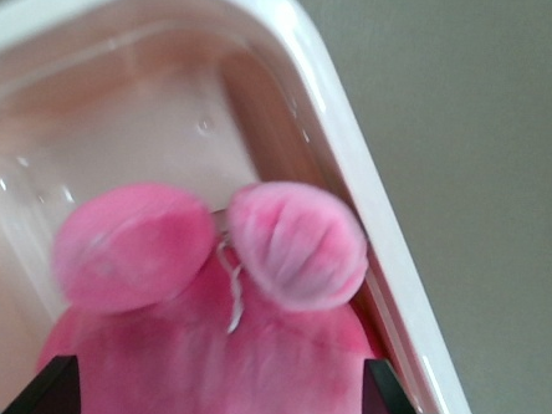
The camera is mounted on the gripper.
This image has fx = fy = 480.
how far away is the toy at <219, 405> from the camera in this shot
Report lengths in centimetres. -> Approximately 18.6 centimeters.
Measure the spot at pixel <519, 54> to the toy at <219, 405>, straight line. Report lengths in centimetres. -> That's roughly 27.3 centimeters.
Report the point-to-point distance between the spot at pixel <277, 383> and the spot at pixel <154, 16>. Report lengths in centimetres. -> 15.5 centimeters or so.
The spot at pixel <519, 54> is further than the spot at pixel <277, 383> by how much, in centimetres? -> The spot at pixel <519, 54> sits 11.6 centimeters further back.
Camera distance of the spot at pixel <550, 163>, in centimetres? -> About 32.0 centimeters.
